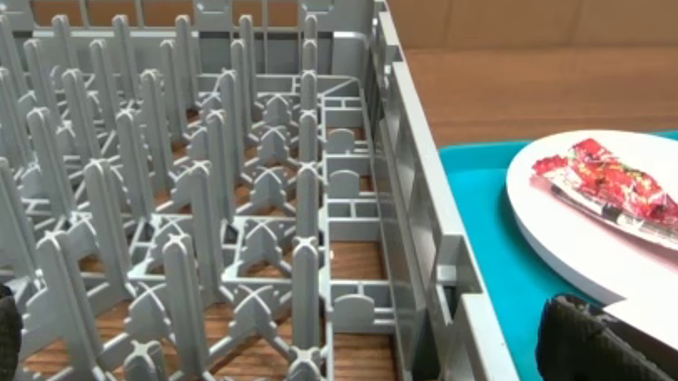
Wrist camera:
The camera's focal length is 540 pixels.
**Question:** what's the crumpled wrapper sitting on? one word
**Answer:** Plate

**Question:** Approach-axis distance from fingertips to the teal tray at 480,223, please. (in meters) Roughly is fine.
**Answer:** 0.22

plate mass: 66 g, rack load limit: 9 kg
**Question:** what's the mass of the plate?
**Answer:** The plate's mass is 66 g.

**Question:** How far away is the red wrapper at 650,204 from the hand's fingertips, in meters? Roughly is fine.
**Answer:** 0.34

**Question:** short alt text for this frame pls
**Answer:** Grey dish rack beside a plate on a teal tray

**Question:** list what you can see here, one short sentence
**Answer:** There's a grey plastic dish rack, a teal tray, a white plate, a red wrapper, a wooden surface and dark gripper tips at the edges.

